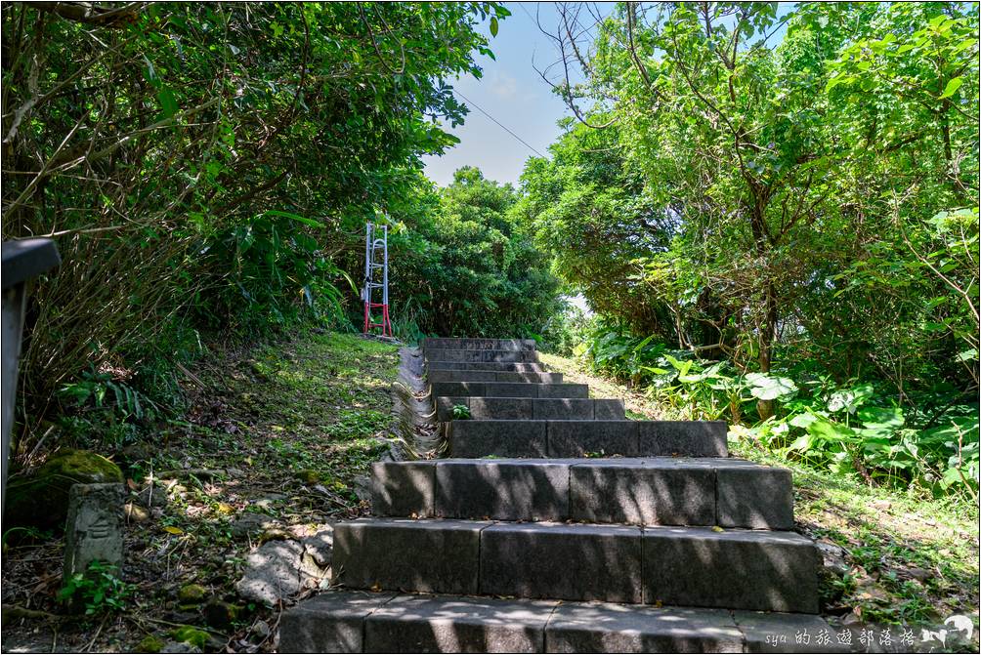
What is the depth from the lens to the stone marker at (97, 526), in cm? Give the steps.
Edges: (85, 483), (82, 573)
Real size parallel to the image plane ≈ 32.3 cm
Size in pixels = √((85 - 82)² + (573 - 483)²) = 90 px
Focal length ≈ 600 px
Depth = focal length × real size / size in pixels = 600 × 32.3 / 90 = 215.3 cm
